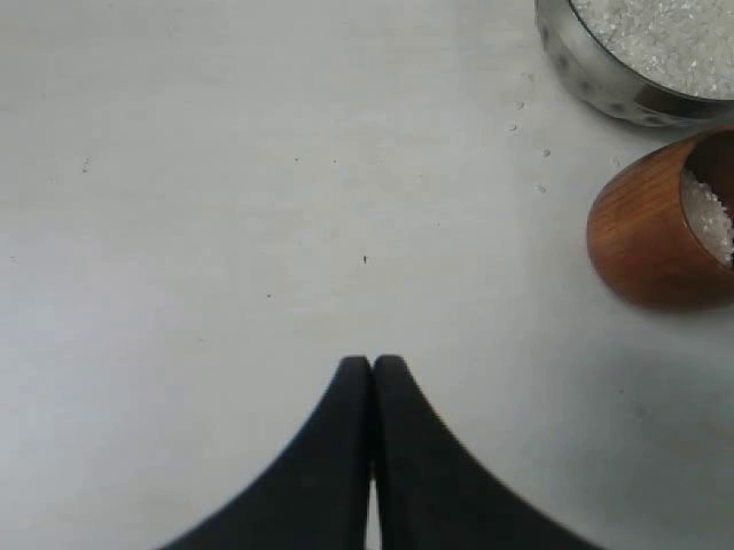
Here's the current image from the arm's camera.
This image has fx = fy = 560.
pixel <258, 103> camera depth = 11 inches
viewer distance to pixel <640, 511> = 10 inches
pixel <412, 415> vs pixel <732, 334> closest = pixel <412, 415>
